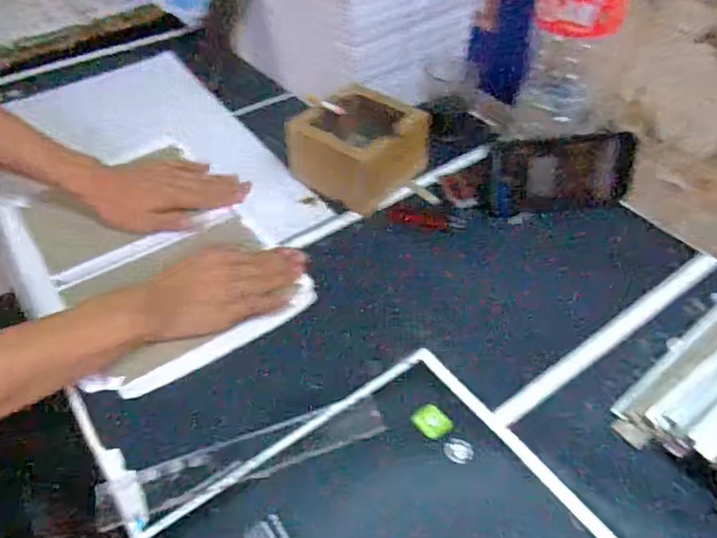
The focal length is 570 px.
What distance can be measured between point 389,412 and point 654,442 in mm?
213

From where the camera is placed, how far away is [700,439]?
43.6 cm

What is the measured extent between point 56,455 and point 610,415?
449mm

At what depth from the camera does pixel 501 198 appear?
26.06 inches

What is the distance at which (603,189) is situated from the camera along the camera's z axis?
65.5 centimetres

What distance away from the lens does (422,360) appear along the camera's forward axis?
0.520m

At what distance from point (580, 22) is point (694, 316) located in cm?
30.4

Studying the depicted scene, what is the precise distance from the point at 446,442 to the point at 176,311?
281 millimetres

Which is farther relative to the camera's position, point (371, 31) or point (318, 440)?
point (371, 31)

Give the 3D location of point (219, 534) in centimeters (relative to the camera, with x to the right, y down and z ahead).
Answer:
(-10.2, 19.4, 41.5)

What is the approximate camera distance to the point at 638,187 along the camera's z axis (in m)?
0.688

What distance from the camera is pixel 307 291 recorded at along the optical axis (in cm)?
57.9

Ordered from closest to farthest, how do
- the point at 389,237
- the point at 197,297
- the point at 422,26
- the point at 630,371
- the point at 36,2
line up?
the point at 630,371, the point at 197,297, the point at 389,237, the point at 422,26, the point at 36,2

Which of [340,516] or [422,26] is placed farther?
[422,26]

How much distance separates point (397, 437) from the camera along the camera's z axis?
18.37 inches

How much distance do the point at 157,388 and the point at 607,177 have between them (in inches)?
20.89

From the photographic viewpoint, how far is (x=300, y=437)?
1.535 ft

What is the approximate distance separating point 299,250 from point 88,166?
0.280 meters

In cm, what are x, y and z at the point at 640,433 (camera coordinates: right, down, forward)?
(22.9, 13.4, 46.1)

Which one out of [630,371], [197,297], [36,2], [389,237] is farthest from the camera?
[36,2]

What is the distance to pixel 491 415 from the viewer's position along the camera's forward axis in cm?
48.1

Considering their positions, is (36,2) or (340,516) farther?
(36,2)

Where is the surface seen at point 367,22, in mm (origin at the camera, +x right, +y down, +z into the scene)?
(11, -299, 689)
